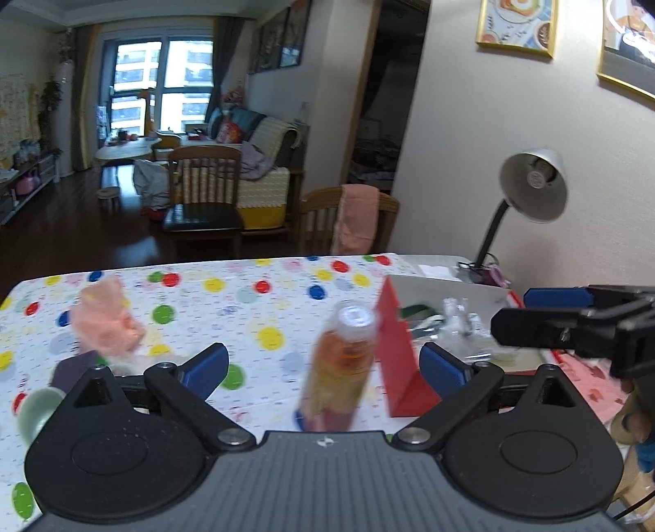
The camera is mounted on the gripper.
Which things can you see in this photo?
There's a table with a dotted tablecloth, a capped bottle, a red and white box holding plastic packaging, a desk lamp, wooden chairs, a sofa, framed pictures and a black gripper.
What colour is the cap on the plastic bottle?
White
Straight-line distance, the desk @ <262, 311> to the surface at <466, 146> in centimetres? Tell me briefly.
Roughly 83.7cm.
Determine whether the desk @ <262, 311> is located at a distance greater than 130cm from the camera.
No.
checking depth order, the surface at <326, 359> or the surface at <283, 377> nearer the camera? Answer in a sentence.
The surface at <326, 359> is closer to the camera.
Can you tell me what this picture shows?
A black gripper faces a table with a colourful dotted cloth, a bottle and an open box on it, with a living room and a bright window behind.
